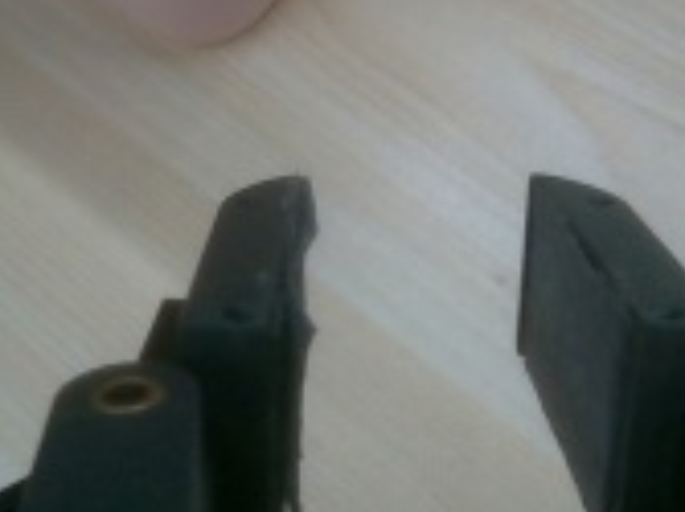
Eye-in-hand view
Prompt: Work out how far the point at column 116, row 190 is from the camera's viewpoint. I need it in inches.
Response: Roughly 8.3 in.

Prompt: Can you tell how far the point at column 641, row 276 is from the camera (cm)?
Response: Roughly 8.1 cm.

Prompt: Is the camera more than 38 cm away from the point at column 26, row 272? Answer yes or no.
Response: No.

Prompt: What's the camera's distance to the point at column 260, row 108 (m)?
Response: Roughly 0.209 m.

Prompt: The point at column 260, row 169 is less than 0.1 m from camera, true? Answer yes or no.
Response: No.

